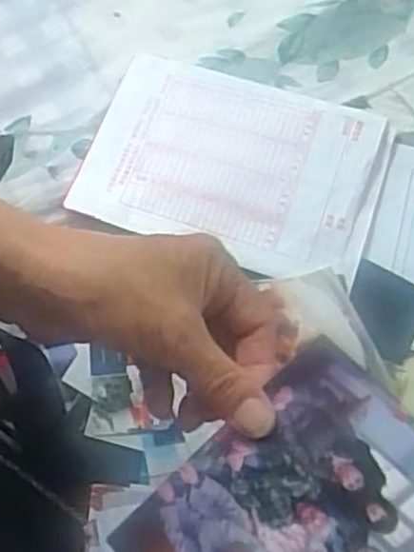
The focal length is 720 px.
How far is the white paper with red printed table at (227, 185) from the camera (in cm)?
48.6
